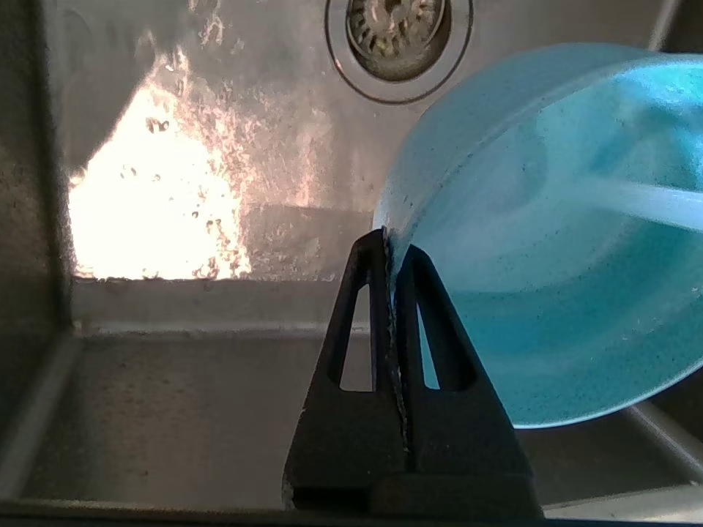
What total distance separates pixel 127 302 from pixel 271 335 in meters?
0.125

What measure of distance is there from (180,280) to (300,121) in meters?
0.167

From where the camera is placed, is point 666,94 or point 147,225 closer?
point 666,94

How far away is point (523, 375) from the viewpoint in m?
0.173

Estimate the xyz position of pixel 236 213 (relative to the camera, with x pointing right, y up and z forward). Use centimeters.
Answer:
(-9.7, 4.2, 40.4)

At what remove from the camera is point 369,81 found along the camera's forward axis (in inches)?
15.50

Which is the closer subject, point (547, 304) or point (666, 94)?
point (666, 94)

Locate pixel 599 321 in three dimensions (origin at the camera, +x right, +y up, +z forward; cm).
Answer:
(9.1, -2.1, 17.7)

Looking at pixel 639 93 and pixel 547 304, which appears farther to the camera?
pixel 547 304

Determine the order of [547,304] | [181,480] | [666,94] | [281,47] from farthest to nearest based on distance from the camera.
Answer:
1. [281,47]
2. [181,480]
3. [547,304]
4. [666,94]

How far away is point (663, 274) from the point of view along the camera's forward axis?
0.169 meters

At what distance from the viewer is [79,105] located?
33.3 cm

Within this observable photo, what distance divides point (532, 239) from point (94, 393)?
0.308 meters

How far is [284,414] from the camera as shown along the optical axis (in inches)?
13.65

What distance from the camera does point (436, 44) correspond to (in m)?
0.399

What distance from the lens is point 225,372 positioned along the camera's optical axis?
0.375 meters

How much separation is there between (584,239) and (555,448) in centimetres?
24.9

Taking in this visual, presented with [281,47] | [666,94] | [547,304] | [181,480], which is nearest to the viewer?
[666,94]

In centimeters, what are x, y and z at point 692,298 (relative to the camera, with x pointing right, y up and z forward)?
(11.4, -1.2, 16.1)

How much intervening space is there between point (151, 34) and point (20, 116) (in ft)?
0.345

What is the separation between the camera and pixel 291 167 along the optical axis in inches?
15.87

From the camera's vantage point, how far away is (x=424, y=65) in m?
0.403

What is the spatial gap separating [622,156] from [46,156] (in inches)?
13.70
